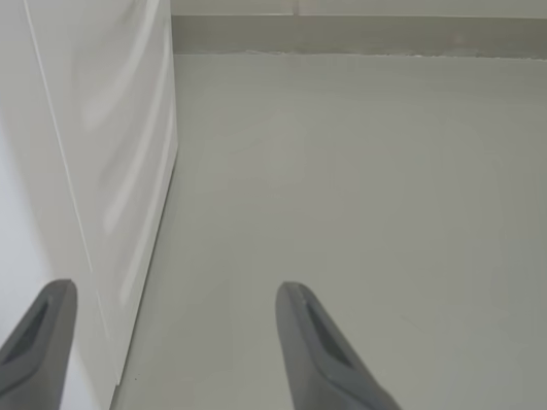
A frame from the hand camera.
Question: Looking at this photo, what's the depth of pixel (1, 273)? Tell me briefly.
Answer: 26.9 centimetres or so.

Question: what is distance of pixel (531, 260) to the camera
Tell me briefly.
Answer: Roughly 64.0 centimetres from the viewpoint.

Question: Find the depth of pixel (33, 211). Tell me briefly.
Answer: Maybe 24.6 centimetres.

Question: Which is the more faraway one, pixel (323, 193) or pixel (337, 113)? Tell me briefly.
Answer: That would be pixel (337, 113).

Question: Quick one: depth of pixel (470, 310)? Tell me briefly.
Answer: 57.2 centimetres, roughly.

